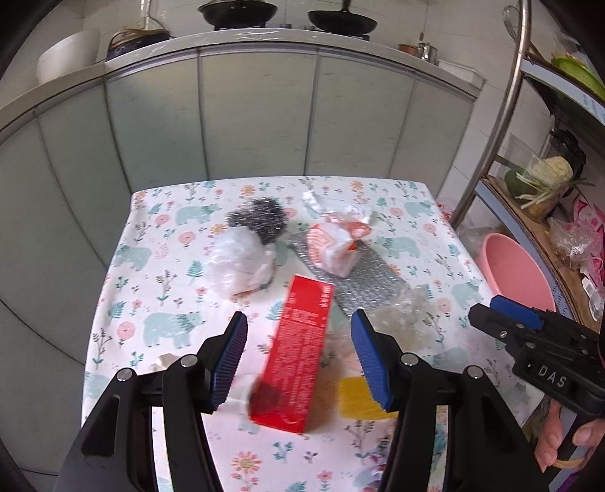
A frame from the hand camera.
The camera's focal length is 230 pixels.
Is the red printed carton at pixel <299, 352> further away from the camera than pixel <289, 75>? Return a boolean.
false

Is pixel <253, 370> further away from the camera than pixel <302, 288>? Return a boolean.
false

Is pixel <258, 451> further away from the camera than pixel <227, 291>? Return a boolean.
false

